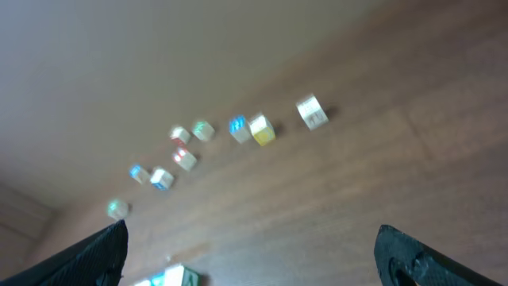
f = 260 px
Question: Would the yellow-marked cube at (262,129) make it through a 4.9 cm-wide passage?
A) No
B) Yes
Answer: B

Question: The white cube at (311,111) width?
A) 0.6 cm
B) 0.3 cm
C) 1.3 cm
D) 2.9 cm
Answer: D

Question: Find the distance between the yellow-marked cube at (262,129) and the camera.
A) 22.9 cm
B) 41.8 cm
Answer: B

